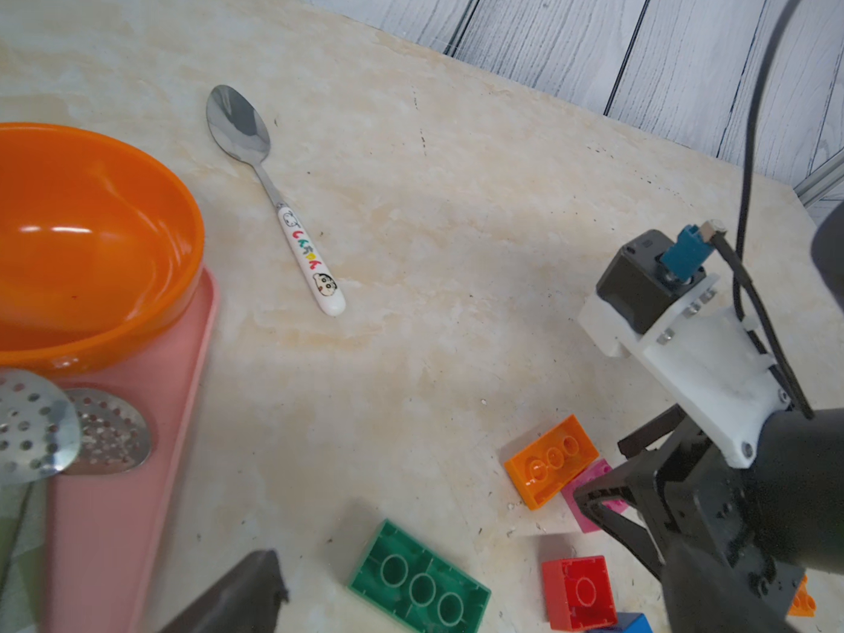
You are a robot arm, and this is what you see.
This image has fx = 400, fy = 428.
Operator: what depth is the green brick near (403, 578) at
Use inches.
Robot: Approximately 7.5 inches
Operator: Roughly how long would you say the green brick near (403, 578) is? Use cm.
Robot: Approximately 6.3 centimetres
